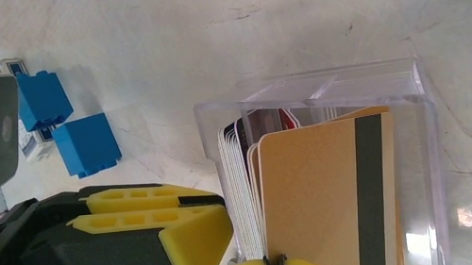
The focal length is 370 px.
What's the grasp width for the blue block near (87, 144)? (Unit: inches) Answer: 1.6
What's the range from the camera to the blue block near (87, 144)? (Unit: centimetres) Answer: 27.9
